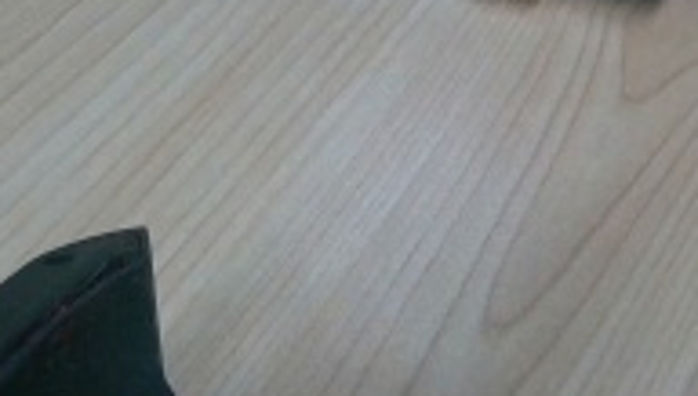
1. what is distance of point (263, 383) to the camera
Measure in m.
~0.131 m
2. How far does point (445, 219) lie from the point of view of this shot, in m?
~0.146 m
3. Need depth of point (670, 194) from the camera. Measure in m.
~0.142 m
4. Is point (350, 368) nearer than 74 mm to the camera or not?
nope
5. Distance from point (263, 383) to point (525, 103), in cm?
~7.6 cm
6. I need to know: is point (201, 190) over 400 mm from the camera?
nope
